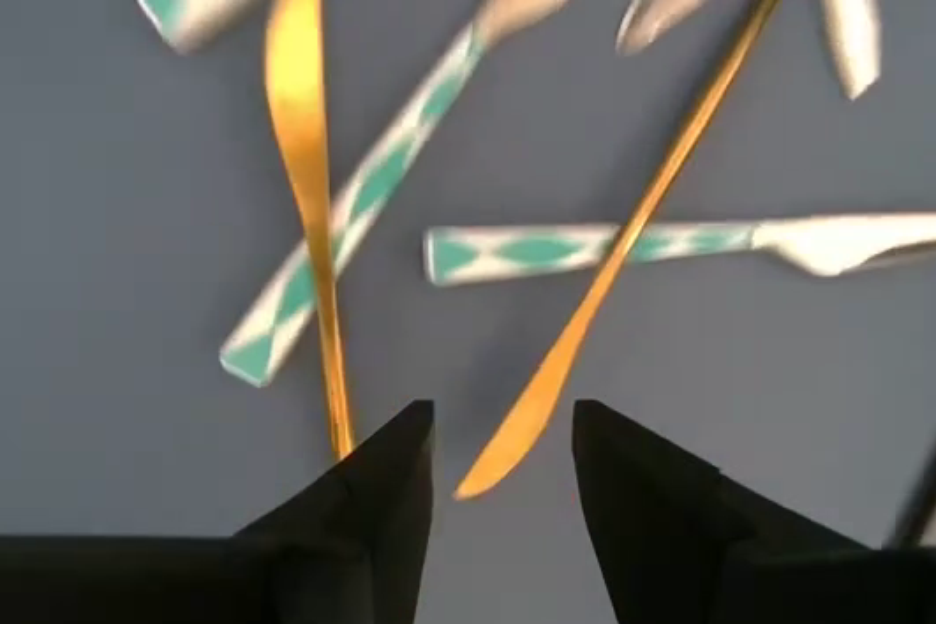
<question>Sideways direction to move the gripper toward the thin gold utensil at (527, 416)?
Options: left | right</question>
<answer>right</answer>
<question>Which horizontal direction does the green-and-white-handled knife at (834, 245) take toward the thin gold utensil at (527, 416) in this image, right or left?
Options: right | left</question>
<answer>left</answer>
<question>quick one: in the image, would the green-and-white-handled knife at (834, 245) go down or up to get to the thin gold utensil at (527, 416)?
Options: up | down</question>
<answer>down</answer>
